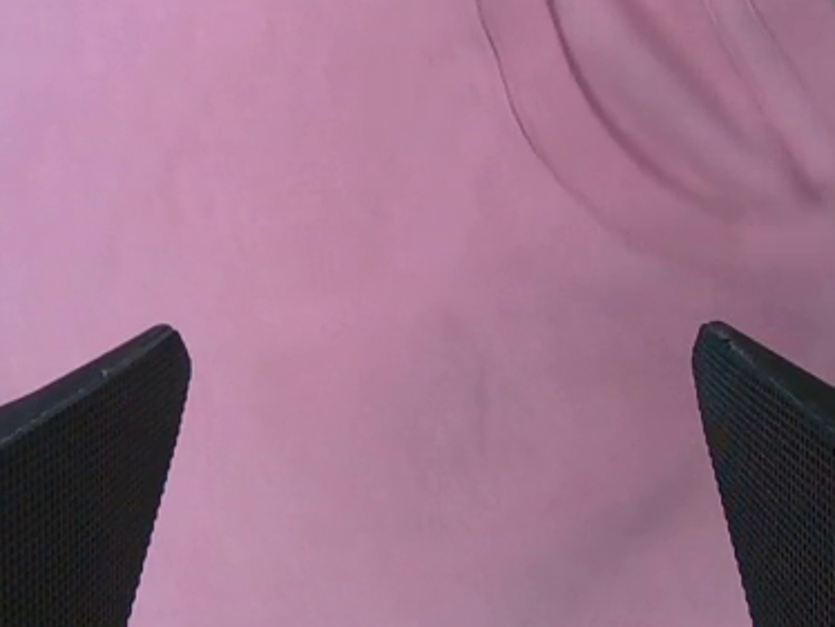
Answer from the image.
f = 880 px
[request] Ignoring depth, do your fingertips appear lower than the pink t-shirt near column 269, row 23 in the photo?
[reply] yep
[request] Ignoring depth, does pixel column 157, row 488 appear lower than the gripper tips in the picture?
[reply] yep
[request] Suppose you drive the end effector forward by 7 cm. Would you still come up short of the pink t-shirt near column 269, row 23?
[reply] yep
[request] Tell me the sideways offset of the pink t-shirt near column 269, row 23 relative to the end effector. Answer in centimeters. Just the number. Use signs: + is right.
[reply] -5.9
